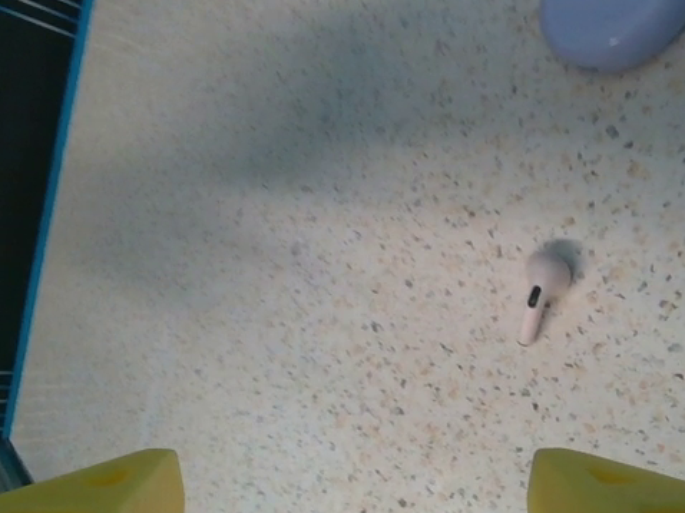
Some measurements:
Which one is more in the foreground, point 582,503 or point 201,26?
Point 582,503

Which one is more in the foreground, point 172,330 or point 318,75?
Point 318,75

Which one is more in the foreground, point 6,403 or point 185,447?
Point 185,447

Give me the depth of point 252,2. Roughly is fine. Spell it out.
Thirty-seven centimetres

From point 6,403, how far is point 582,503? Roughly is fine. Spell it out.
Seventy-nine centimetres

